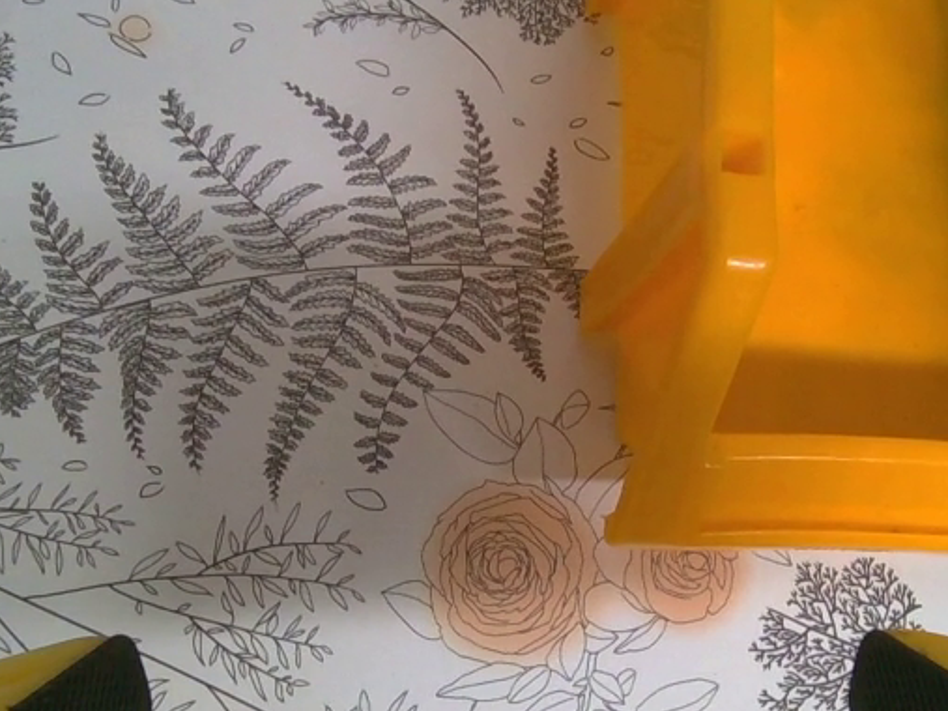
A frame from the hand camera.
What forward distance along the tool axis separates the fingertips from the orange bin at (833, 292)? A rough figure will do. Reply in plain English. Answer: Looks like 12 centimetres.
Must the jaws be moved left so they line up with the orange bin? Answer: no
